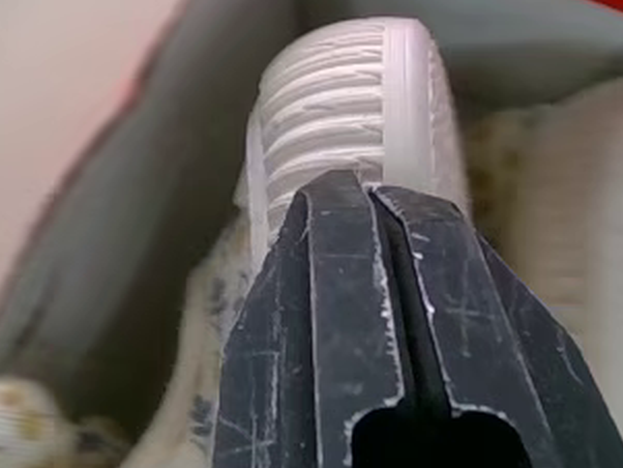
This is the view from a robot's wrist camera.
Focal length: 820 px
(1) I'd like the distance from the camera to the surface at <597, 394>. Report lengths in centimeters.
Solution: 6.5 cm
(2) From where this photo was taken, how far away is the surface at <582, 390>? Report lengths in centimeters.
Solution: 6.5 cm
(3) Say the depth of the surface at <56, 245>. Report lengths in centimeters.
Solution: 12.1 cm
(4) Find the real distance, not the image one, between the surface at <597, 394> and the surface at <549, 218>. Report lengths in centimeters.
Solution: 8.8 cm
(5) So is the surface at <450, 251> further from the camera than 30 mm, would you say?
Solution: yes
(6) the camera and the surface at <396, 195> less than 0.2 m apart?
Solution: yes
